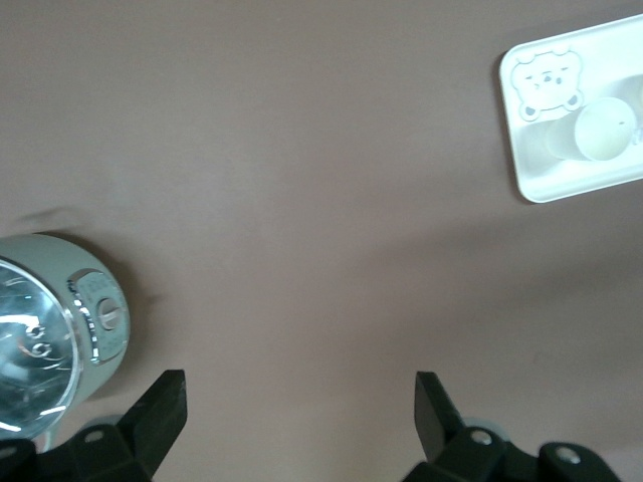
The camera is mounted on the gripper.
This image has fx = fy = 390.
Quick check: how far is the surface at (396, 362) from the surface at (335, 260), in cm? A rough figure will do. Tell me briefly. As the crow flies, the surface at (396, 362) to the surface at (335, 260) is 19 centimeters.
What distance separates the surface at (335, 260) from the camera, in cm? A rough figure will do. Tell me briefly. From the viewpoint of this photo, the surface at (335, 260) is 58 centimeters away.
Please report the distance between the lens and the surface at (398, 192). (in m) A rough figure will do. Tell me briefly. The surface at (398, 192) lies at roughly 0.56 meters from the camera.
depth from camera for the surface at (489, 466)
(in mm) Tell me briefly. Along the camera's viewing axis, the surface at (489, 466) is 96 millimeters out.
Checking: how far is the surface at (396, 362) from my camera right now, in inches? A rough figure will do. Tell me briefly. The camera sees the surface at (396, 362) at a depth of 24 inches.
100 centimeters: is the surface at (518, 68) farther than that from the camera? no
